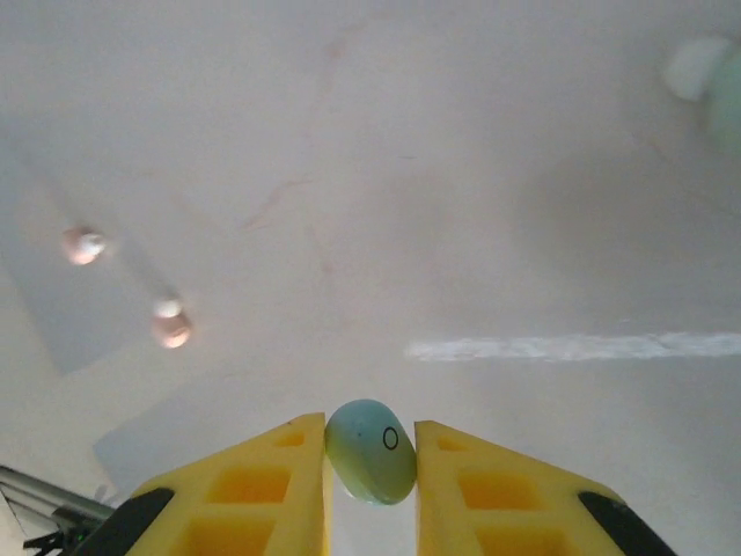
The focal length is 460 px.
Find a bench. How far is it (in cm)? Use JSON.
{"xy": [486, 174], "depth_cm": 13.1}
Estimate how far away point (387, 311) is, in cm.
16.8
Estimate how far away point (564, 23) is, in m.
0.108
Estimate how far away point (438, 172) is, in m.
0.138
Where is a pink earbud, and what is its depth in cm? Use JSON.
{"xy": [83, 244], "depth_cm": 25.2}
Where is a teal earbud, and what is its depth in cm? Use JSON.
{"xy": [371, 454], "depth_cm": 7.9}
